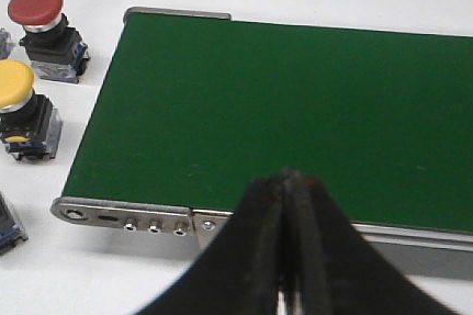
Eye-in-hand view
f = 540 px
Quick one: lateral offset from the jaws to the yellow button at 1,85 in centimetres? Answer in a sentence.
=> To line the gripper up with the yellow button at 1,85, it needs to move 17.3cm to the left.
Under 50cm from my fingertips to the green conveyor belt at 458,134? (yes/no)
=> Yes
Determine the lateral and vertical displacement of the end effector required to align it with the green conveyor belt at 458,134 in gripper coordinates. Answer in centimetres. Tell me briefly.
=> Shift 11.4cm to the right and 7.2cm down.
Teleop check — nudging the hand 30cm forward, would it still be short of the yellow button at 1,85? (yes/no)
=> No
